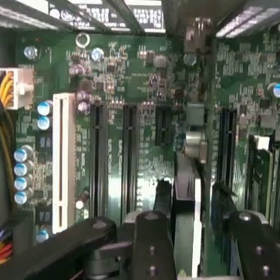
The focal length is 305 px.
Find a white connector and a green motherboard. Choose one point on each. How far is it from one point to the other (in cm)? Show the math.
White connector: at (63, 149), depth ≈ 18.6 cm
Green motherboard: at (141, 76), depth ≈ 19.3 cm
Offset in the image plane ≈ 6.6 cm
Depth offset = 19.3 - 18.6 = 0.7 cm
Total distance = sqrt(offset in the image plane^2 + depth offset^2) = sqrt(6.6^2 + 0.7^2) = 6.6 cm
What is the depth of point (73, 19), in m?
0.153
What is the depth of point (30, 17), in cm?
14.2
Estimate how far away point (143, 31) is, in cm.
18.0
